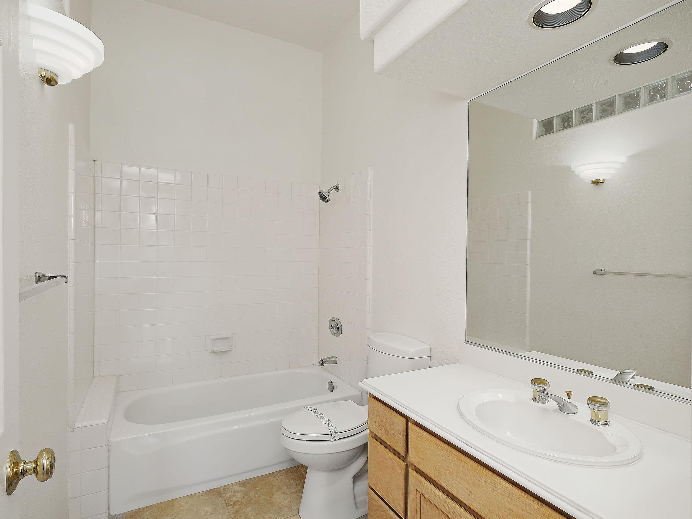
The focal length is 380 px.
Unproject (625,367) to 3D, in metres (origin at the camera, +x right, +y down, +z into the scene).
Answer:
(0.81, 0.31, 1.11)

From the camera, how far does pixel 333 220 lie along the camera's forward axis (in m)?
2.81

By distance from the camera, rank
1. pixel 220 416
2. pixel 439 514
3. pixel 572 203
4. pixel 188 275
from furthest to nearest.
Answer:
1. pixel 188 275
2. pixel 220 416
3. pixel 572 203
4. pixel 439 514

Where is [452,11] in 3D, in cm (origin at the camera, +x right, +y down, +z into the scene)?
(30, -70, 106)

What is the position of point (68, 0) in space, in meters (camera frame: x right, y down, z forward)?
(-1.15, -1.08, 1.55)

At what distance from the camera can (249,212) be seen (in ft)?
9.09

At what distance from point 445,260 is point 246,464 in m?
1.53

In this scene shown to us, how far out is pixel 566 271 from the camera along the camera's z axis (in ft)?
4.18

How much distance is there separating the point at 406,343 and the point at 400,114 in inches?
49.5

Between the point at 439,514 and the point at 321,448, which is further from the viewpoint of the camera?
the point at 321,448

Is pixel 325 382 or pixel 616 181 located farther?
pixel 325 382

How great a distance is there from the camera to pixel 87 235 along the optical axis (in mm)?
2065

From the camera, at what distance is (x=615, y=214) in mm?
1130

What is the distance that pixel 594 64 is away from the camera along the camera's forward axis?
1.18 metres

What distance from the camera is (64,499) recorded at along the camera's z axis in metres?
1.59

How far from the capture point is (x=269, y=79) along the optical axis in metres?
2.85

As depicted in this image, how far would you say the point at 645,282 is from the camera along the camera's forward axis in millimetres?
1070

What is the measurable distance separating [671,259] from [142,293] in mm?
2610

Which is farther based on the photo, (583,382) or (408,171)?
(408,171)

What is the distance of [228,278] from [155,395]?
874 mm

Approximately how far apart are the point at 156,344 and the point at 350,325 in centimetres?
128

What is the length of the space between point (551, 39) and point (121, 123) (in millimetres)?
2385

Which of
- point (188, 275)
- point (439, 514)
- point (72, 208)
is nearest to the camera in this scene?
point (439, 514)
